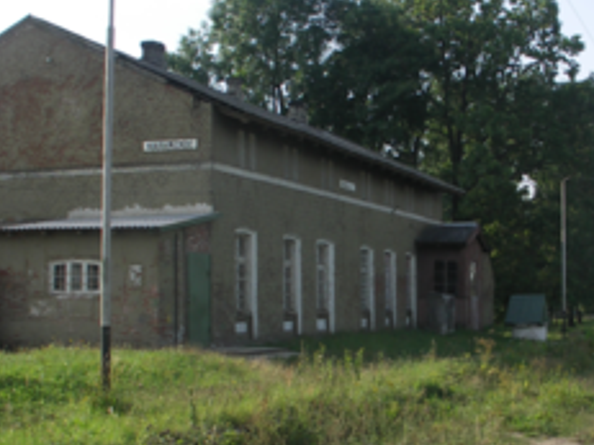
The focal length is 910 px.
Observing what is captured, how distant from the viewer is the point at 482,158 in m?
42.3

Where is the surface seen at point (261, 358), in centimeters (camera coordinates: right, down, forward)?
(-72, 275, 1841)

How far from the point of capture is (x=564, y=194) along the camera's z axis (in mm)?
42620

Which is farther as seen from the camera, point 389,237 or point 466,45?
point 466,45

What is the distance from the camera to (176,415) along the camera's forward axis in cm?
984

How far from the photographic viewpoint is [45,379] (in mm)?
12945

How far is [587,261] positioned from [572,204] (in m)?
2.96

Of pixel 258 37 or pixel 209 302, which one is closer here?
pixel 209 302

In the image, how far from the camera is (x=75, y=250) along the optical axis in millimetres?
21123

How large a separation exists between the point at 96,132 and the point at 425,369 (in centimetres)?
1088

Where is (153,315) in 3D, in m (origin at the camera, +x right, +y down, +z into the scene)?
(-3.03, 1.99, 19.75)

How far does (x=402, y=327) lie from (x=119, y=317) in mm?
14669

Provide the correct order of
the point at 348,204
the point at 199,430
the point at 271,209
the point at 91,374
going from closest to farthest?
the point at 199,430 < the point at 91,374 < the point at 271,209 < the point at 348,204

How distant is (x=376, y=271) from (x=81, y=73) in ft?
39.6

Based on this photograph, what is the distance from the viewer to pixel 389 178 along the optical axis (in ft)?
107

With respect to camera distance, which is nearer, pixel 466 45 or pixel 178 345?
pixel 178 345

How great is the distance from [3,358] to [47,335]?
16.9ft

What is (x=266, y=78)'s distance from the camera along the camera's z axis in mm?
47616

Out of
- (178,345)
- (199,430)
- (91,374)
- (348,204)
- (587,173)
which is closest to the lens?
(199,430)

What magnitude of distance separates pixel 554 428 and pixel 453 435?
1.92 m

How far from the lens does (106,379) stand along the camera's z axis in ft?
40.5

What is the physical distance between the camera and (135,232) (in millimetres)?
20106

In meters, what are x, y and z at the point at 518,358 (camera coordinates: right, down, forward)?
(5.35, 3.27, 21.54)
